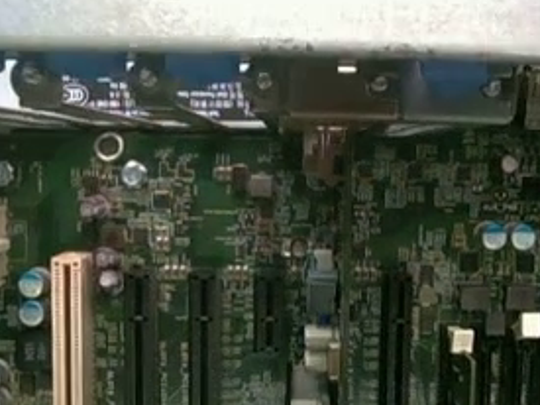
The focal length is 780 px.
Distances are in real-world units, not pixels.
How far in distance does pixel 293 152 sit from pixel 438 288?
6.4 cm

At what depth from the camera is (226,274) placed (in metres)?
0.251

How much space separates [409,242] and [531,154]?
0.159 feet

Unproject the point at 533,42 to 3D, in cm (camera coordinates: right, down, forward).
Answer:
(3.4, -2.0, 9.7)

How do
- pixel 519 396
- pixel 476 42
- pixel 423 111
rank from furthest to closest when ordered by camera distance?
1. pixel 519 396
2. pixel 423 111
3. pixel 476 42

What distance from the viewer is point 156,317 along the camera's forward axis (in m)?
0.250

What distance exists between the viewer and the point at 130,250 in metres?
0.251

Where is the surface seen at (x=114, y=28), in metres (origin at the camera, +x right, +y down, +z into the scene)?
(-0.019, -0.021, 0.099)

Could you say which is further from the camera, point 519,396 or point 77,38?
point 519,396

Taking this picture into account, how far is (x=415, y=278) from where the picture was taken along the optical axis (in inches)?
9.75

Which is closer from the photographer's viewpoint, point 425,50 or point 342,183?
point 425,50

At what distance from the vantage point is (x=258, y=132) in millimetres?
247

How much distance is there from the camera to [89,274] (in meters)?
0.246

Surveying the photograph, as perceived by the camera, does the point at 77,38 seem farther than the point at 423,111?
No

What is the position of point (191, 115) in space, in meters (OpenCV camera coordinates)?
(-0.018, -0.020, 0.179)

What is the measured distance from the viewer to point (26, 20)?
0.324 ft

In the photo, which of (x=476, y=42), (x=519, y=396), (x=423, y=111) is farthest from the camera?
(x=519, y=396)

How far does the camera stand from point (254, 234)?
250 millimetres

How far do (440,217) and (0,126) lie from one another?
13.8 centimetres

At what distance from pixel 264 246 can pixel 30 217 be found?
0.074 metres

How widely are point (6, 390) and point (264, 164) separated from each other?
11.0cm

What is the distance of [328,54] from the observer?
99 mm
